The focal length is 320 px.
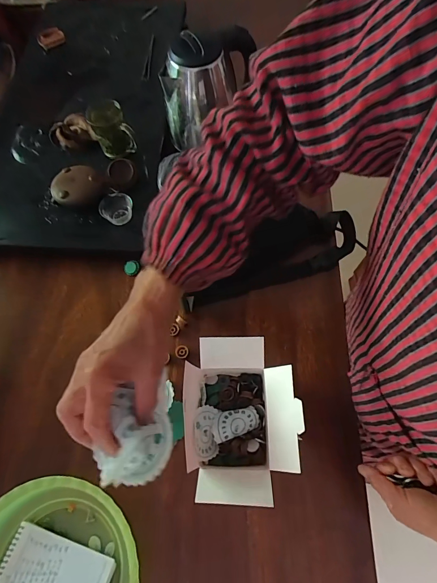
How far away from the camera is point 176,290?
0.292m

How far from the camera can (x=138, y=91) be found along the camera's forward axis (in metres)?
0.721

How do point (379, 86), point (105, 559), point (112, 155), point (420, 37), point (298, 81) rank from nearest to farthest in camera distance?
point (420, 37), point (379, 86), point (298, 81), point (105, 559), point (112, 155)

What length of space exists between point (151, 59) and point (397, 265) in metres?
0.813

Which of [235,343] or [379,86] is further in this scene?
[235,343]

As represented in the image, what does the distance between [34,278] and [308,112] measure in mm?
562

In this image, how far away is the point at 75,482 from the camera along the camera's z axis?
43.3cm

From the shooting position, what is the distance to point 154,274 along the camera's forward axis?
28.4cm

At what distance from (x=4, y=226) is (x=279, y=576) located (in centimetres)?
71.0

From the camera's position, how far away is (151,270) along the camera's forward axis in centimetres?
28.6

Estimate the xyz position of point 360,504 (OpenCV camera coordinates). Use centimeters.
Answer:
(19.7, 29.4, 44.5)

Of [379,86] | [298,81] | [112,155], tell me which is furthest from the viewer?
[112,155]

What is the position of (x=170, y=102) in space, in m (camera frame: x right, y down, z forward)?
(-0.090, -0.351, 0.596)

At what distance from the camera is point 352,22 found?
0.727 ft

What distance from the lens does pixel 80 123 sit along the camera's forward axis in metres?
0.672

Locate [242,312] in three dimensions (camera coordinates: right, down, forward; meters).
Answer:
(0.043, 0.038, 0.572)

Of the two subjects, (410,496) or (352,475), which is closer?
(410,496)

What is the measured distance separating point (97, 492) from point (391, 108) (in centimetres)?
53.3

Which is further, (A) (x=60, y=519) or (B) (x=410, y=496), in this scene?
(A) (x=60, y=519)

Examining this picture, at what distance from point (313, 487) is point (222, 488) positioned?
5.88 inches

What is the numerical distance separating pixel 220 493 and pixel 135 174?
0.538 m

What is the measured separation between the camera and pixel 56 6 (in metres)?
0.801

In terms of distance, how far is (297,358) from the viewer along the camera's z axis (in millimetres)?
536
